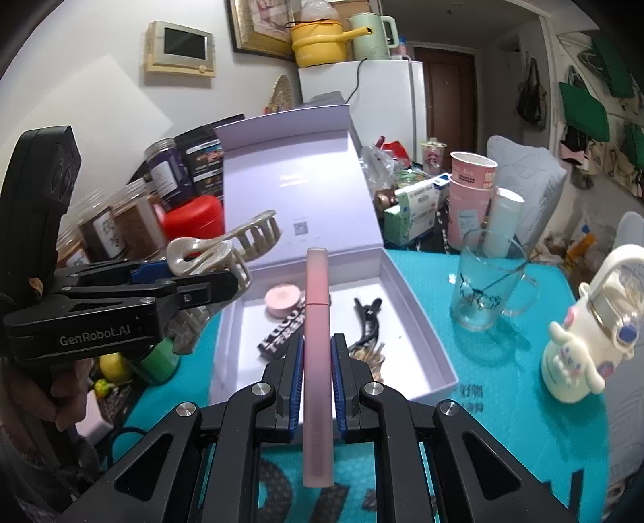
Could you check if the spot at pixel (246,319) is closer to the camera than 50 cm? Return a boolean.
true
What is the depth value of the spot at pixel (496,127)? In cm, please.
201.1 cm
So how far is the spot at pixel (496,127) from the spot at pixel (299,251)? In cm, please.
328.1 cm
